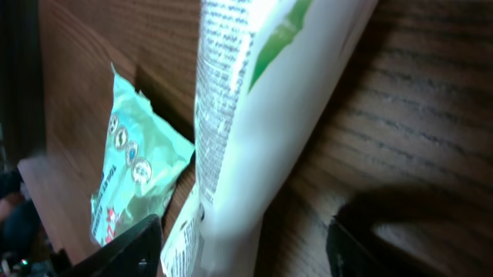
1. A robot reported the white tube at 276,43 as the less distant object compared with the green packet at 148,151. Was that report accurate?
yes
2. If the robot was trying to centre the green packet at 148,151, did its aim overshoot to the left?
no
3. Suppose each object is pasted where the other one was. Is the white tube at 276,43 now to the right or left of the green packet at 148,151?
left
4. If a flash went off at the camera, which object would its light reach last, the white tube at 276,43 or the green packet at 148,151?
the green packet
